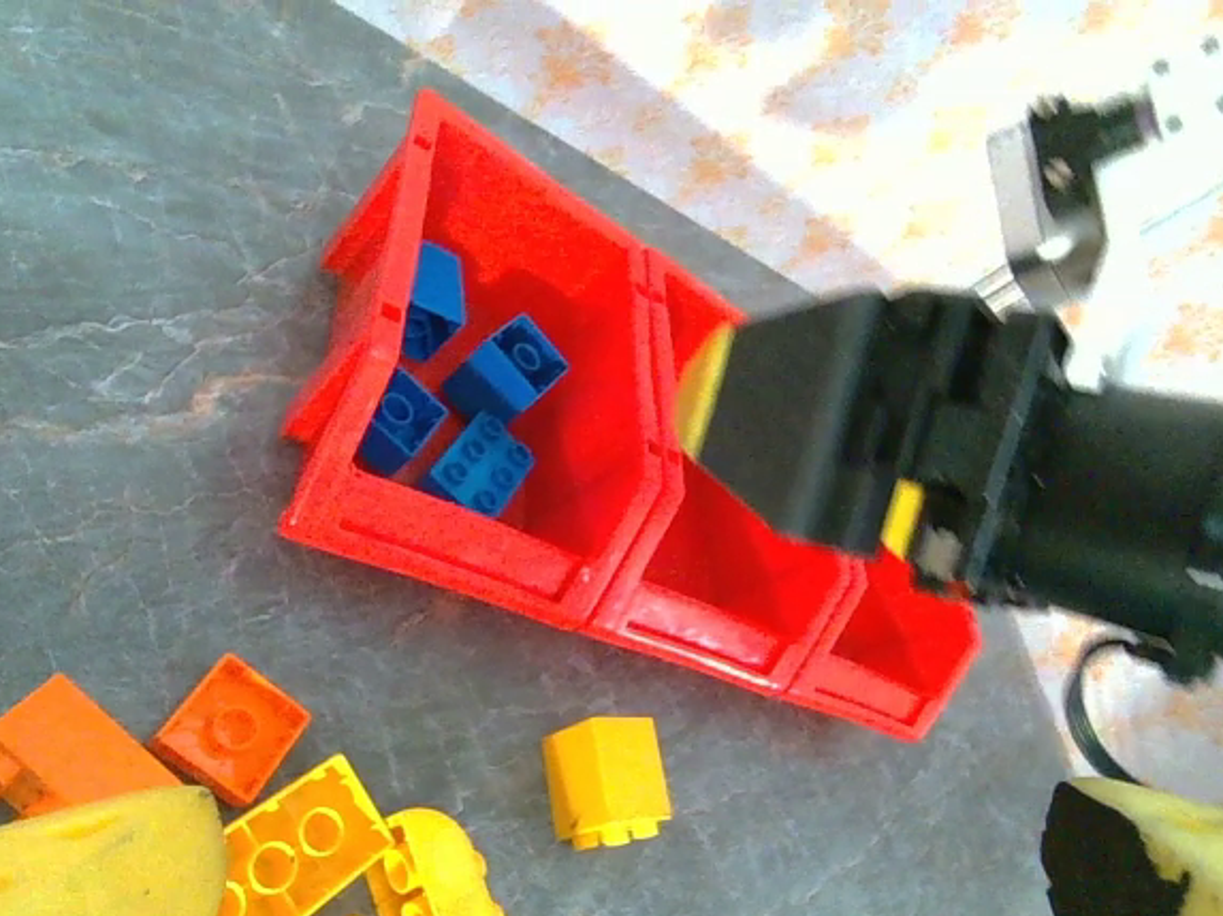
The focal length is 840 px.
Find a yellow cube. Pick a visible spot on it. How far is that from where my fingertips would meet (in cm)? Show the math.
Where the fingertips would meet: pixel (627, 825), depth ≈ 9.4 cm
Yellow cube: pixel (605, 780), depth ≈ 29.9 cm
Forward = object depth − fingertip depth = 29.9 − 9.4 = 20.5 cm
Right of the fingertips ≈ -0.5 cm
Down from the fingertips ≈ 6.0 cm
Straight-line distance = √(forward² + right² + down²) = √(20.5² + (-0.5)² + 6.0²) = 21.4 cm
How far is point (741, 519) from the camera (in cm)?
44.2
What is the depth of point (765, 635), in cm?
38.0
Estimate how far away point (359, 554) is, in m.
0.274
